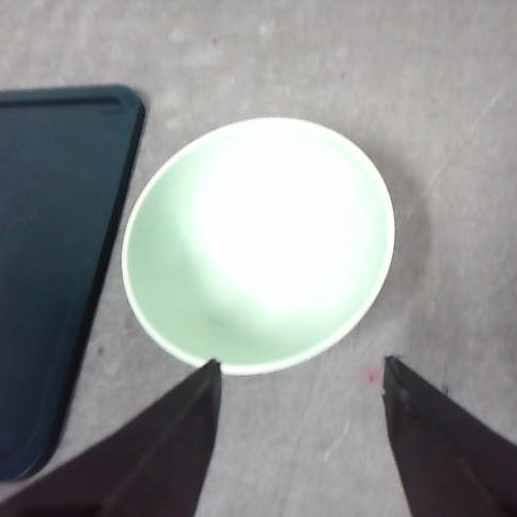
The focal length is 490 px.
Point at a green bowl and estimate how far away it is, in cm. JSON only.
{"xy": [259, 241], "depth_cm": 30.4}
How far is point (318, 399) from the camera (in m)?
0.259
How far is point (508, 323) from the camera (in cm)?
25.5
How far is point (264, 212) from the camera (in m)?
0.310
